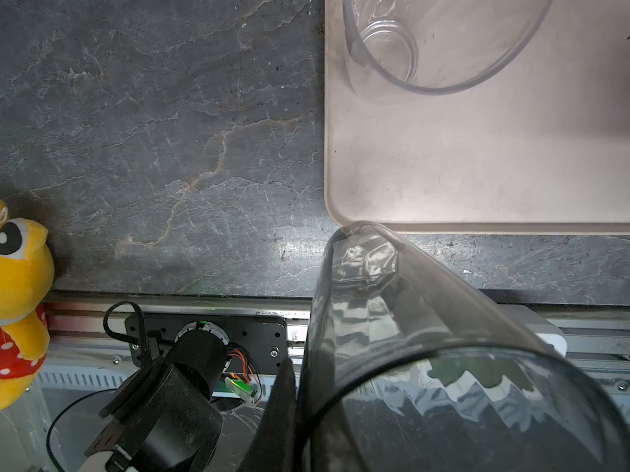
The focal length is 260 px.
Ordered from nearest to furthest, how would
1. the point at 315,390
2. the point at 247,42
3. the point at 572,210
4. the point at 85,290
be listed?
the point at 315,390 < the point at 247,42 < the point at 572,210 < the point at 85,290

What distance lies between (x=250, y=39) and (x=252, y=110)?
56 mm

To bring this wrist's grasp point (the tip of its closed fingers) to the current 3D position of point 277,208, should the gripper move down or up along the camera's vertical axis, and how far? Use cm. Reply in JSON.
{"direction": "up", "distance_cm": 7.5}

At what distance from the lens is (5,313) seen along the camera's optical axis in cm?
25.1

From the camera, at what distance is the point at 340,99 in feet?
0.795

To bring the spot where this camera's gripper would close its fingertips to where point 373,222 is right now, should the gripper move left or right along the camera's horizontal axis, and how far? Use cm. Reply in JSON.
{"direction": "right", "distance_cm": 6.4}

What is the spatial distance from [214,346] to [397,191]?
254 mm

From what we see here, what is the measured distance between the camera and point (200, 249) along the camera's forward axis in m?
0.297

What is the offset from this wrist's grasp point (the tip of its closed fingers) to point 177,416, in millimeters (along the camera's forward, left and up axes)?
(113, 103, -85)

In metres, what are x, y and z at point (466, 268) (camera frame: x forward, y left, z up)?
(0.289, -0.160, -0.031)

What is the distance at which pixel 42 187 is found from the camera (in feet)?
0.933

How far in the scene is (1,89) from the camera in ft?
0.837

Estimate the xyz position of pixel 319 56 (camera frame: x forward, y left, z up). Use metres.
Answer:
(0.236, -0.004, 0.154)

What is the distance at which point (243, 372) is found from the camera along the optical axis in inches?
13.28

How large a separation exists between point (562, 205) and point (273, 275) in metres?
0.297

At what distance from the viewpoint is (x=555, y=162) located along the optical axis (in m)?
0.252

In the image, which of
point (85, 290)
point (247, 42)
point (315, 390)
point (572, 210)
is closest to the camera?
point (315, 390)

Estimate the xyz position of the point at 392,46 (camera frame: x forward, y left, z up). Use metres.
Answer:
(0.228, -0.068, 0.156)

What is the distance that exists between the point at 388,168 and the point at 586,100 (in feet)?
0.574

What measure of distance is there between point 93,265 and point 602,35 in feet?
1.793

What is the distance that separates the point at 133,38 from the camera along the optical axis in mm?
236

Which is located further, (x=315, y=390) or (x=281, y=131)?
(x=281, y=131)

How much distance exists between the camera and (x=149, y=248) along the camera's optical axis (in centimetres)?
30.0

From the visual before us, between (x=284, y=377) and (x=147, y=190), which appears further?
(x=147, y=190)

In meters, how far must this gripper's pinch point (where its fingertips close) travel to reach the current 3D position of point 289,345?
0.246

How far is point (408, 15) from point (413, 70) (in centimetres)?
4.0

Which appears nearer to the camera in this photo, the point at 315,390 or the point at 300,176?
the point at 315,390
